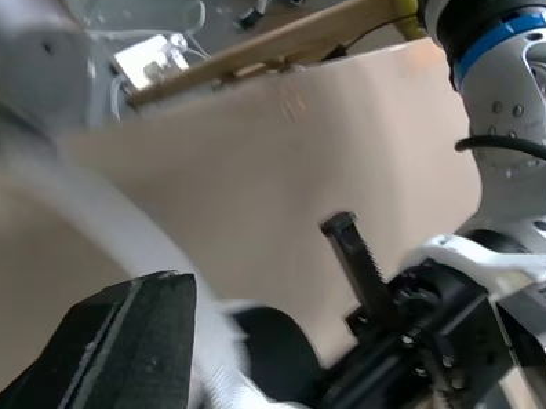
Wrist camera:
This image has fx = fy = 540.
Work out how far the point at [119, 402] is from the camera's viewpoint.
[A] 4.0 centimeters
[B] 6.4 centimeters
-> [B] 6.4 centimeters
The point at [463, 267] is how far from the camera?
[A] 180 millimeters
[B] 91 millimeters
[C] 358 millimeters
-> [A] 180 millimeters
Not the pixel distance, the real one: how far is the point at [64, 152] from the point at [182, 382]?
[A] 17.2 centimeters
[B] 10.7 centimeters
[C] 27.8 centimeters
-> [B] 10.7 centimeters
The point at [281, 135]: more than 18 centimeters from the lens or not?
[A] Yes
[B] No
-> [A] Yes
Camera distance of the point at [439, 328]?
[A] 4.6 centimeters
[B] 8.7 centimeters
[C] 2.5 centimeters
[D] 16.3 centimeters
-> [D] 16.3 centimeters
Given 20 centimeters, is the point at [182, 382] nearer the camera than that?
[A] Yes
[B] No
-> [A] Yes
